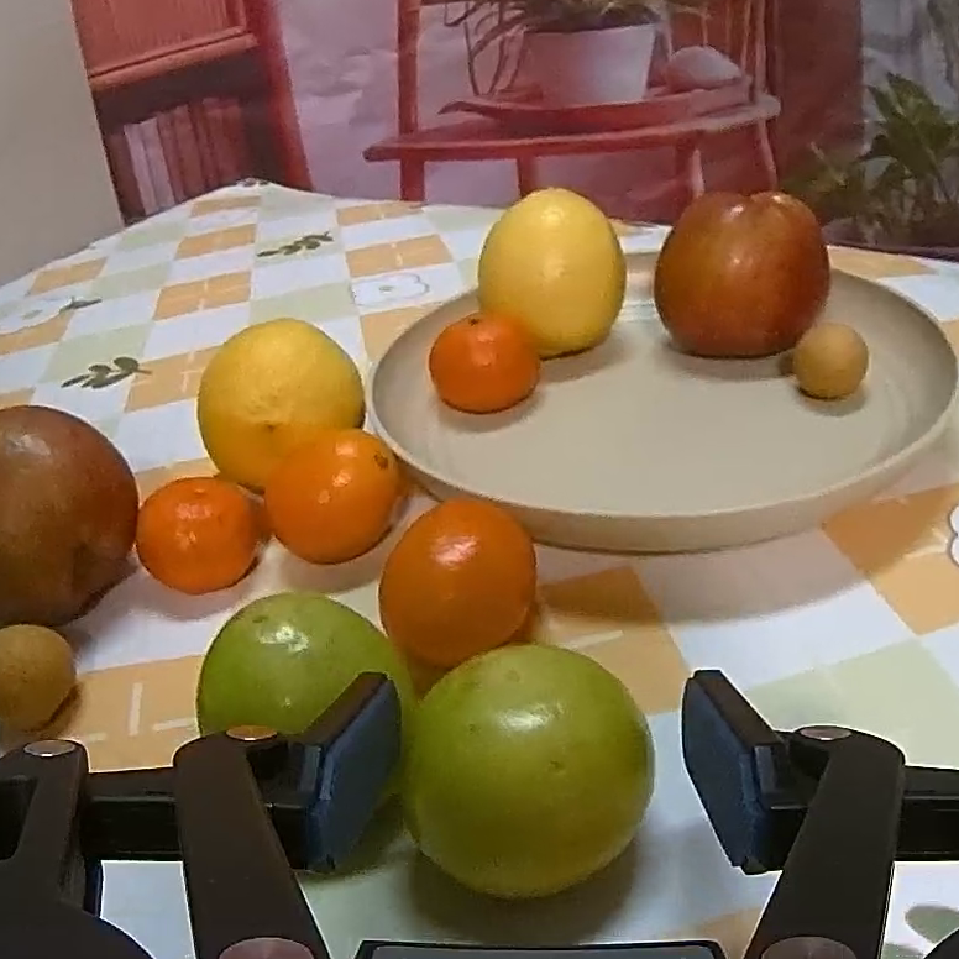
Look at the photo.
Input: Report the depth value at the beige plate @ column 640, row 444. Round it.
Output: 30 cm
Input: Does a 8.1 cm opening suffice to grasp the small orange @ column 337, row 488 across its width?
Output: yep
Input: What would you say the width of the apple @ column 743, row 266 is? Round it.
Output: 6 cm
Input: Which of these is closer to the viewer: the lemon @ column 276, row 383 or the apple @ column 743, row 266?
Output: the lemon
